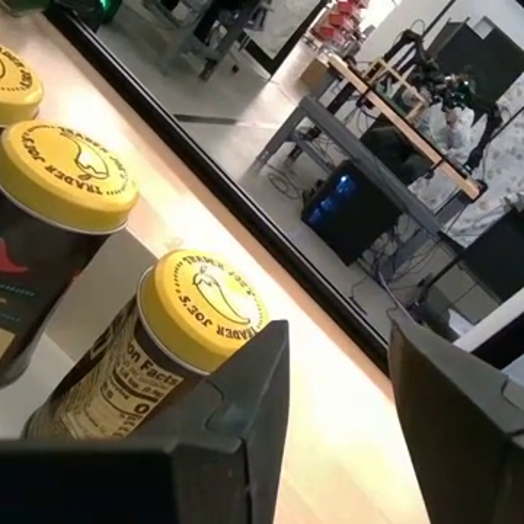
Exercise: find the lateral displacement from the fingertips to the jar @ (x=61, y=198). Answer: left 8.9 centimetres
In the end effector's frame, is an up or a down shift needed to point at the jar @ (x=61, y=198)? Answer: up
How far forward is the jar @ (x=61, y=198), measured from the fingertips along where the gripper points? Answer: 5.5 centimetres
